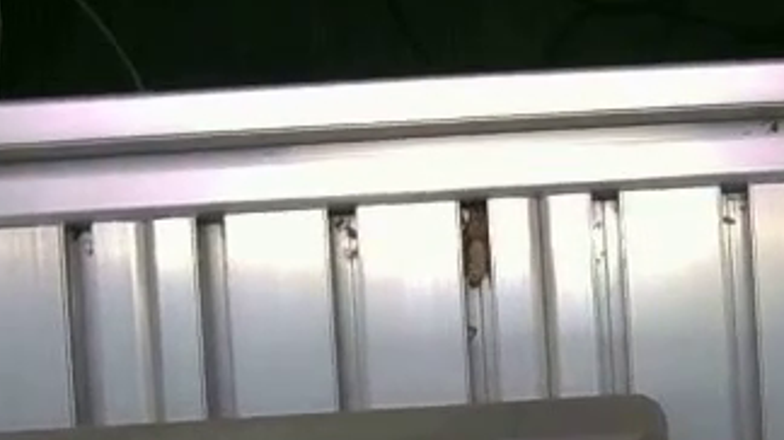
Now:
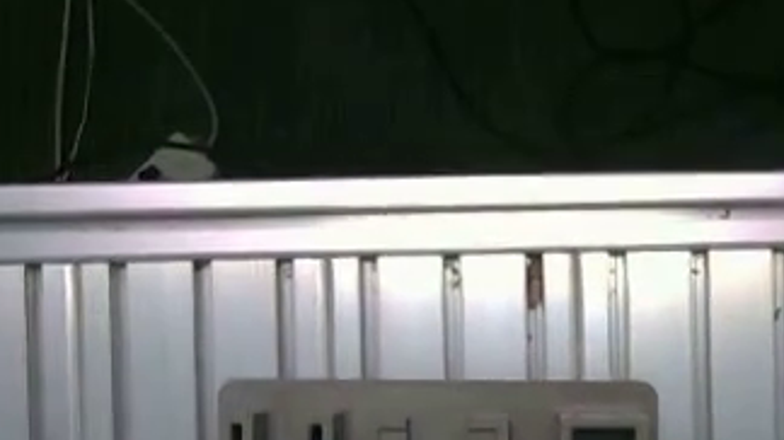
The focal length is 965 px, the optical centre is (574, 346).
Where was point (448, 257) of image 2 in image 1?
[338, 210]
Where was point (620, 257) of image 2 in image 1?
[610, 201]
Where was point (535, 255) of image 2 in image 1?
[476, 201]
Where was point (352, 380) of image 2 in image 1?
[187, 422]
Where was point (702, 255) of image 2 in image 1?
[740, 193]
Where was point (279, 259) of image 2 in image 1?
[69, 226]
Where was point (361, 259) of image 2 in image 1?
[200, 220]
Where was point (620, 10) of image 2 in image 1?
out of view
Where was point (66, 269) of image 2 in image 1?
out of view
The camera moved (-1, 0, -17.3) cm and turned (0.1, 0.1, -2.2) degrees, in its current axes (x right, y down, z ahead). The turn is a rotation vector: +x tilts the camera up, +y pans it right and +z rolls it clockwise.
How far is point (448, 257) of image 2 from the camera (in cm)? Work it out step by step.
Same point in image 1: (338, 210)
Lens distortion: small
Without the rotation = (338, 210) rotated by (-0.1, -0.1, 2.2) degrees = (342, 203)
Shift in x = 342 - 448 = -106 px
Pixels from centre = 342 - 574 = -232 px
Depth = (focal length * move right - pixels from centre * move ahead) / shift = (965 * (-1) - (-232) * (-17.3)) / (-106) = (-965 - 4013.6) / (-106) = -4978.6 / (-106) = 47.0 cm
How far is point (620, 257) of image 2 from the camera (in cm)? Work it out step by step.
Same point in image 1: (610, 201)
Lens distortion: small
Without the rotation = (610, 201) rotated by (-0.1, -0.1, 2.2) degrees = (614, 204)
Shift in y = 204 - 257 = -53 px
Pixels from centre = 204 - 346 = -142 px
Depth = (focal length * move down - pixels from centre * move ahead) / shift = (965 * 0 - (-142) * (-17.3)) / (-53) = (0 - 2456.6) / (-53) = -2456.6 / (-53) = 46.4 cm
